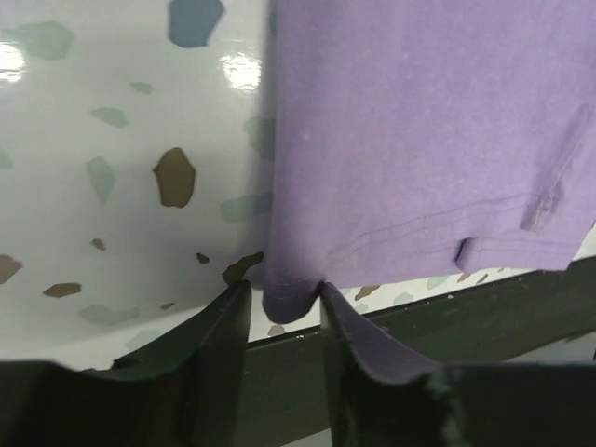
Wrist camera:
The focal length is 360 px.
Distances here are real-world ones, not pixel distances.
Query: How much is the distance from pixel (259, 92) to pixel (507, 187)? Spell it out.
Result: thirteen centimetres
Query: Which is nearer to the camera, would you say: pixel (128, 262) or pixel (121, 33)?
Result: pixel (121, 33)
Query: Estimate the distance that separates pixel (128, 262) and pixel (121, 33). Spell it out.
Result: seven centimetres
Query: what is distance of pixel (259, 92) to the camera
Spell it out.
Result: eleven centimetres
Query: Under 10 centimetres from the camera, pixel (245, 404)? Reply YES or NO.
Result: NO
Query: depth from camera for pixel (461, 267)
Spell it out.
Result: twenty centimetres
